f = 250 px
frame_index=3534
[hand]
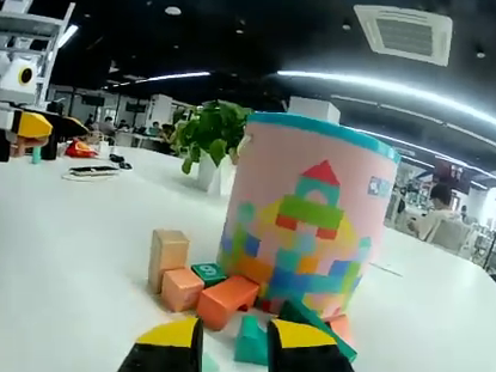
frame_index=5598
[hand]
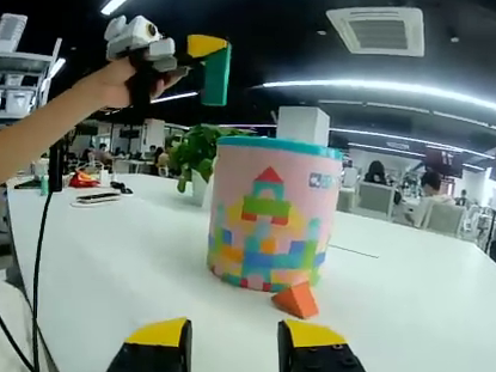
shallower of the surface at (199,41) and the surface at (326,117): the surface at (199,41)
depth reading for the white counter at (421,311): 27.0 cm
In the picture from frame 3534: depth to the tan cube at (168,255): 22.4 cm
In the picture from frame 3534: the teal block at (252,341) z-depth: 16.2 cm
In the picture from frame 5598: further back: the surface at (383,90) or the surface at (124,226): the surface at (383,90)
